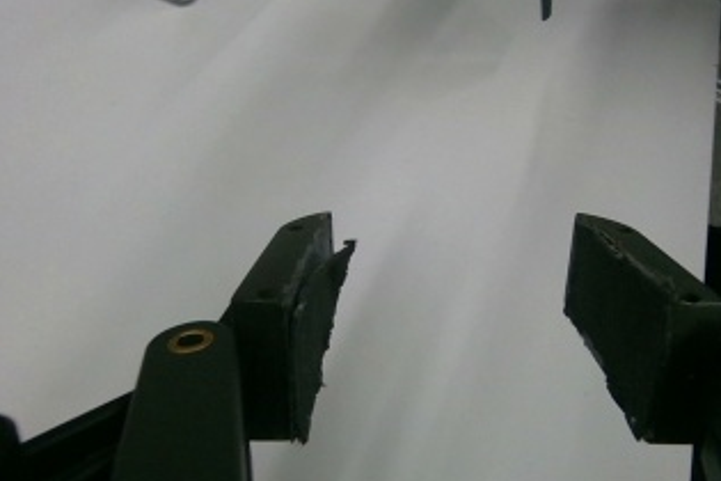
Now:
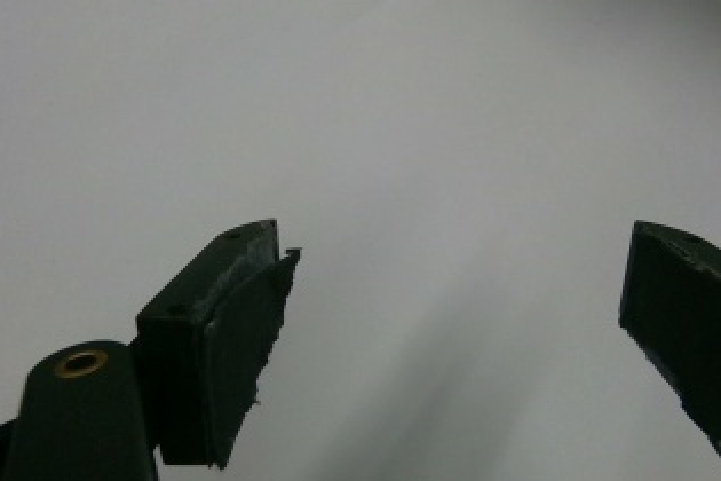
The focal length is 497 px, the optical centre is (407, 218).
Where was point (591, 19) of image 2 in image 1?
[464, 24]
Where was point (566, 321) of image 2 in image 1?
[459, 423]
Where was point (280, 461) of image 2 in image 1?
out of view
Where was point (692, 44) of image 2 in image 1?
[570, 38]
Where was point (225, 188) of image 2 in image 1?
[65, 344]
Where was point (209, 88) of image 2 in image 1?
[28, 206]
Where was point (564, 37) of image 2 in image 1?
[436, 54]
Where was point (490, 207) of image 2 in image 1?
[370, 299]
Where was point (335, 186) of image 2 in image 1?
[195, 311]
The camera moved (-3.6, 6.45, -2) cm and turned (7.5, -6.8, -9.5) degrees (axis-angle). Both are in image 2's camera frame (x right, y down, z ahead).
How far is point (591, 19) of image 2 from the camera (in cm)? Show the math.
Match in image 1: (464, 24)
Lens distortion: small
Corrected for the turn = (464, 24) rotated by (-7.5, 6.8, 9.5) degrees = (547, 108)
Parallax in y = 108 - 19 = 89 px
Pixels from centre = 108 - 218 = -110 px
Depth = (focal length * move down - pixels from centre * move ahead) / parallax = (497 * 6.45 - (-110) * (-2)) / 89 = (3205.65 - 220) / 89 = 2985.65 / 89 = 33.5 cm
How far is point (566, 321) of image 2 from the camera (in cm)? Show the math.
Match in image 1: (459, 423)
Lens distortion: small
Corrected for the turn = (459, 423) rotated by (-7.5, 6.8, 9.5) degrees = (482, 520)
Parallax in y = 520 - 321 = 199 px
Pixels from centre = 520 - 218 = 302 px
Depth = (focal length * move down - pixels from centre * move ahead) / parallax = (497 * 6.45 - 302 * (-2)) / 199 = (3205.65 - (-604)) / 199 = 3809.65 / 199 = 19.1 cm
